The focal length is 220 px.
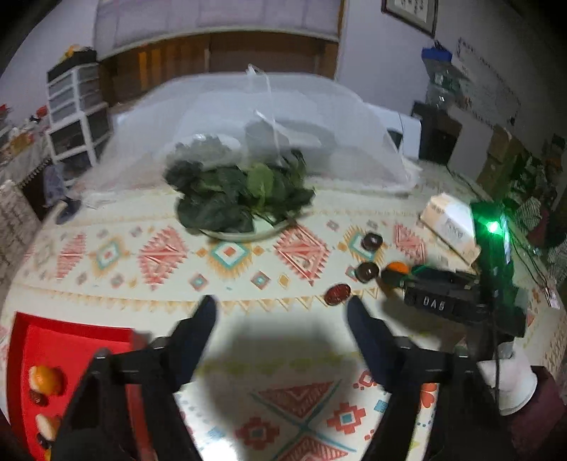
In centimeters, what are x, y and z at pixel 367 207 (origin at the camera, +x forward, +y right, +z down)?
(36.6, 15.4, -6.0)

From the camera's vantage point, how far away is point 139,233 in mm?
271

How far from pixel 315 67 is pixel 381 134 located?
1.141 meters

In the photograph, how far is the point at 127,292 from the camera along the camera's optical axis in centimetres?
20.4

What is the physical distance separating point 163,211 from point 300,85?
35.9 cm

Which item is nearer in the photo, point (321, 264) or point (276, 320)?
point (276, 320)

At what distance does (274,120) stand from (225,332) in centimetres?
37.5

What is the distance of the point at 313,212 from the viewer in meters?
0.337

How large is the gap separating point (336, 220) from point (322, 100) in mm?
254

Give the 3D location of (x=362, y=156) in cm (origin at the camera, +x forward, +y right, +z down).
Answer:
(38.0, 15.6, -16.3)

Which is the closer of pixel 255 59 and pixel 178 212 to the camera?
pixel 178 212

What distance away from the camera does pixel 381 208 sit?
0.369 m

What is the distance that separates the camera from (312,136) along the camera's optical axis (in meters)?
0.394

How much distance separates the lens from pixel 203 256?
25.5 cm

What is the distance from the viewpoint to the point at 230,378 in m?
0.160

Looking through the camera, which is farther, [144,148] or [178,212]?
[144,148]

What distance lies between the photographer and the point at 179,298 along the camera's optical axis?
0.693 feet
